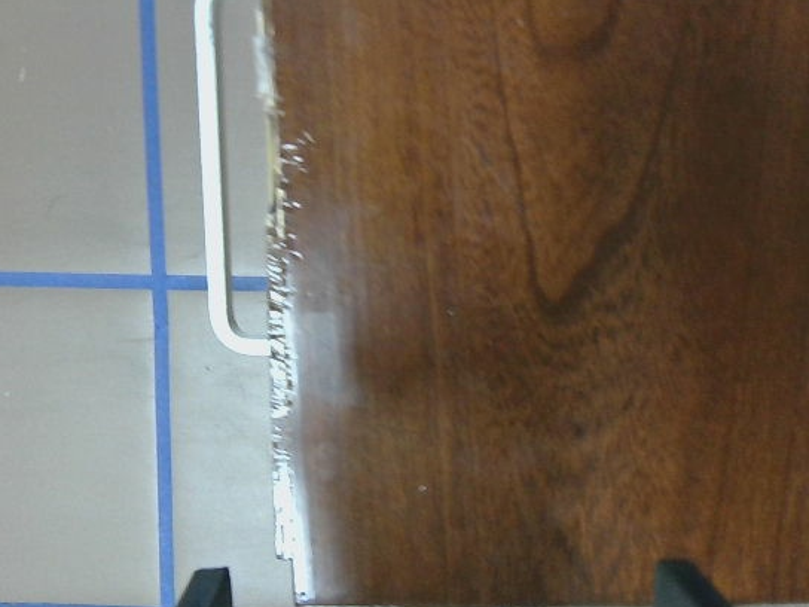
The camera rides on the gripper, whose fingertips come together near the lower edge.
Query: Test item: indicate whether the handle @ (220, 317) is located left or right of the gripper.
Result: left
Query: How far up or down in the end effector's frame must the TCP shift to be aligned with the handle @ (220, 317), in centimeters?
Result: 4.6 up
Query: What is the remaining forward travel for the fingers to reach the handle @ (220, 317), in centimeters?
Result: 15.7
